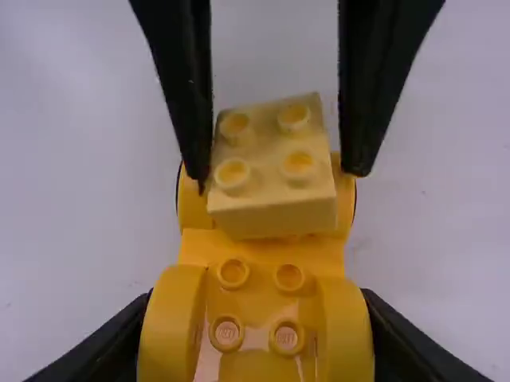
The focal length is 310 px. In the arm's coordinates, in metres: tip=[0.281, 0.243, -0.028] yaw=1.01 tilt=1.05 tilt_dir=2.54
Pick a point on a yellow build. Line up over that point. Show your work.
Yellow build: at (266, 309)
Where the gripper would land: (258, 309)
Error right in the picture ≈ 0.002 m
Error up in the picture ≈ -0.003 m
Picture right, in the arm's axes = (cos(yaw), sin(yaw)) = (cos(1.01), sin(1.01)) = (0.532, 0.847)
Picture up, in the arm's axes = (-sin(yaw), cos(yaw)) = (-0.847, 0.532)
Move = error right × picture right + error up × picture up = 0.002 × (0.532, 0.847) + (-0.003) × (-0.847, 0.532) = (0.004, 0.000) m
New position = tip + move = (0.281, 0.243) + (0.004, 0.000) = (0.285, 0.243) m
Length of the move = √(0.004² + 0.000²) = 0.004 m
Lined up before moving (within 0.02 m)? 0.004 < 0.02, so yes
